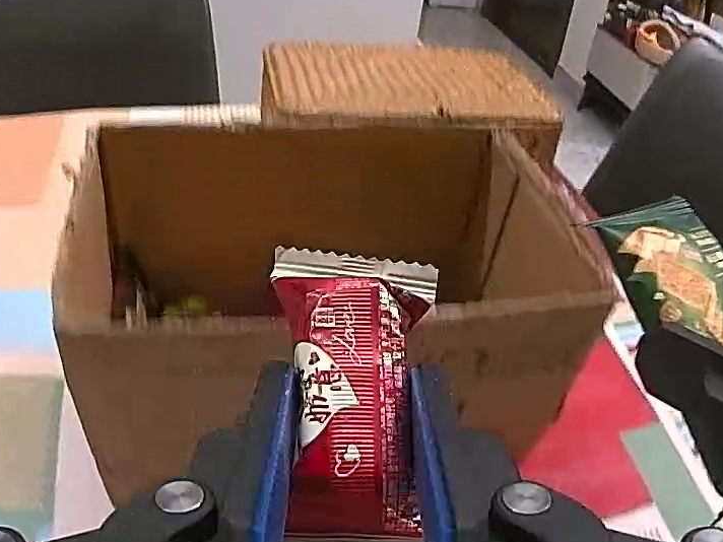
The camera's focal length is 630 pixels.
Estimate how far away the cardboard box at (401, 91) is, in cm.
55.7
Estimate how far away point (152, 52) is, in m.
0.718
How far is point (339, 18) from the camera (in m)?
1.437
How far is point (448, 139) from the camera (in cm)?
36.0
